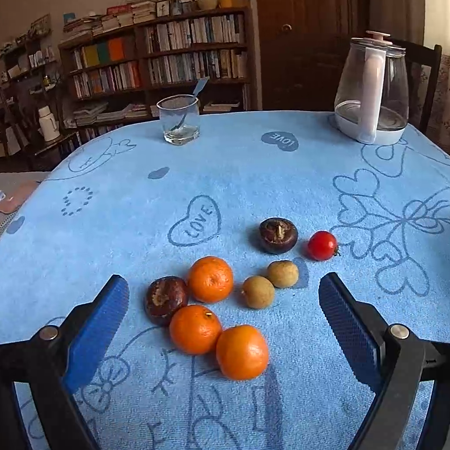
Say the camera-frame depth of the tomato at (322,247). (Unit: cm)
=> Around 23.9 centimetres.
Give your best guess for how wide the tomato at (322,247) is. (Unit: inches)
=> Around 1.2 inches.
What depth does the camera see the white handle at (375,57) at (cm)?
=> Around 33.3 centimetres.
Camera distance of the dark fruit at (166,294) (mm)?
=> Around 206 millimetres.
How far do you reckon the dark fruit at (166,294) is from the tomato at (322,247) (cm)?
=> Around 14.7 centimetres.
